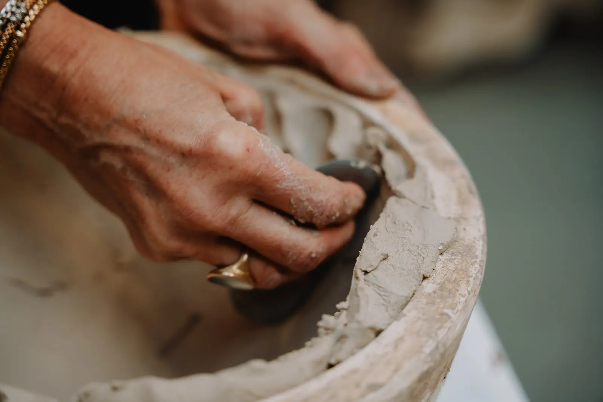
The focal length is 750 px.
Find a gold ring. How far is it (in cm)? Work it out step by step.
Position in the image: (234, 275)
Opposite edges: (207, 278), (249, 273)
Apparent size = sqrt((249 - 207)^2 + (278 - 273)^2) = 42 px
True size ≈ 2.0 cm
Depth = focal length * true size / apparent size = 750 * 2.0 / 42 = 35.7 cm
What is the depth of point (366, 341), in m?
0.301
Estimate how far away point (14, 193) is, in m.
0.403
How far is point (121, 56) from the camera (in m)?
0.336
